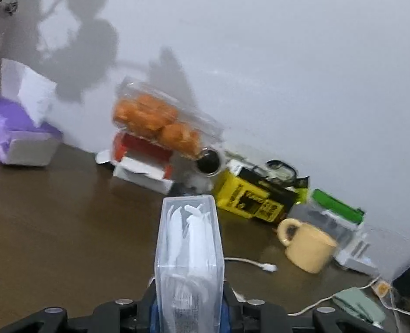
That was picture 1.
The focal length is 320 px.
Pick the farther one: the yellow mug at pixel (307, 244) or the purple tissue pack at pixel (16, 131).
the yellow mug
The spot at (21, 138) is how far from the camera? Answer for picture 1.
417 mm
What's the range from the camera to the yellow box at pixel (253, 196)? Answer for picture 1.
769 mm
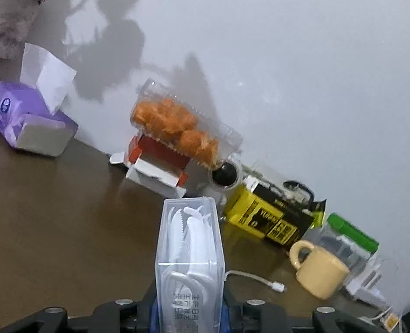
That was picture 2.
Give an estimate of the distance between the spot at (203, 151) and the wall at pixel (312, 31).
409 mm
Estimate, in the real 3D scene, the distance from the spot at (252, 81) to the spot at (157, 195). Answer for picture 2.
330 mm
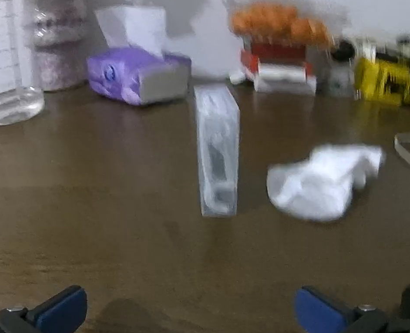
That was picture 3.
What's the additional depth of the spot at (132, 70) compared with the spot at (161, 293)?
259 mm
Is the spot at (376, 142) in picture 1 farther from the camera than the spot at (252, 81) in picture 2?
yes
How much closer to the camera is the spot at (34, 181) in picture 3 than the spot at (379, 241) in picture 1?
785 mm
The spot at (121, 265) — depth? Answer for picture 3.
182 mm
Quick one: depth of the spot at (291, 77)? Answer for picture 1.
766 mm
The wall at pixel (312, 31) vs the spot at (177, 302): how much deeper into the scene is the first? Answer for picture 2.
590 mm
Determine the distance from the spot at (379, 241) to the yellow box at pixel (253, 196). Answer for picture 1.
630 mm
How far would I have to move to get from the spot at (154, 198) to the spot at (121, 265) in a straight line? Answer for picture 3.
74 mm
